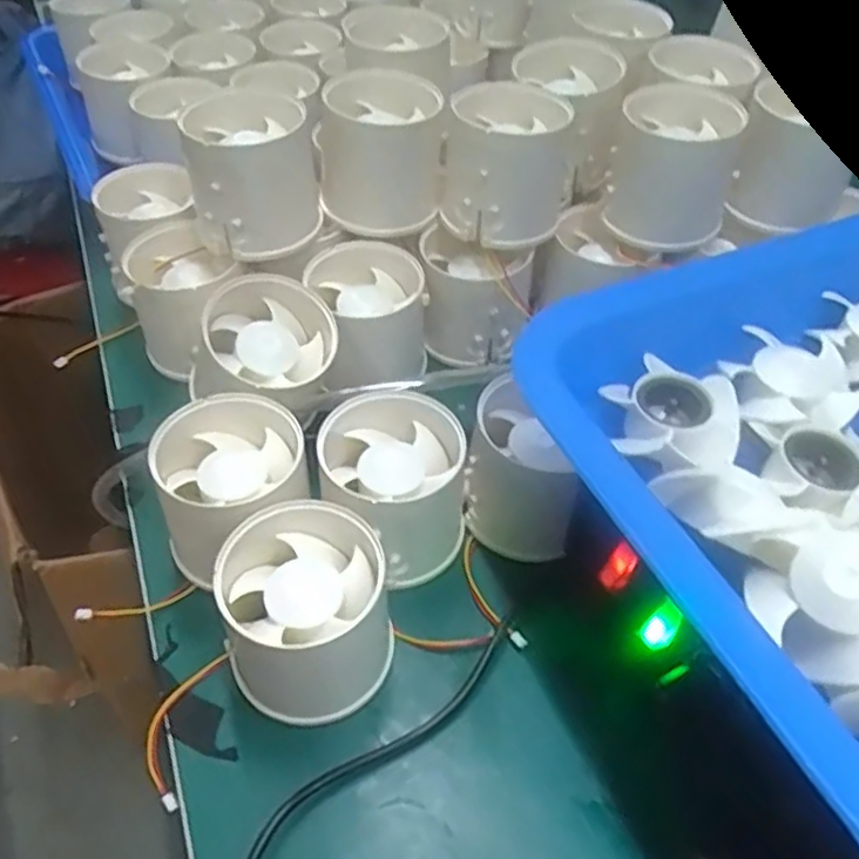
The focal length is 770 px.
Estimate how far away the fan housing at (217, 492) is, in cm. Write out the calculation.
Endpoints: (211, 395), (211, 591)
Physical size ≈ 7.1 cm
Size in pixels = 591 − 395 = 196 px
Depth = focal length × physical size ÷ size in pixels = 770 × 7.1 ÷ 196 = 27.9 cm
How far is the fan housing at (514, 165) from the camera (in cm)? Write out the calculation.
Endpoints: (506, 81), (506, 250)
Physical size ≈ 7.5 cm
Size in pixels = 250 − 81 = 169 px
Depth = focal length × physical size ÷ size in pixels = 770 × 7.5 ÷ 169 = 34.2 cm
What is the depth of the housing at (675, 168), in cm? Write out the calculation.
Endpoints: (692, 84), (653, 251)
Physical size ≈ 7.7 cm
Size in pixels = √((692 − 653)² + (251 − 84)²) = 171 px
Depth = focal length × physical size ÷ size in pixels = 770 × 7.7 ÷ 171 = 34.7 cm
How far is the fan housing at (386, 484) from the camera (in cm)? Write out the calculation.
Endpoints: (391, 389), (391, 589)
Physical size ≈ 7.4 cm
Size in pixels = 589 − 389 = 200 px
Depth = focal length × physical size ÷ size in pixels = 770 × 7.4 ÷ 200 = 28.5 cm
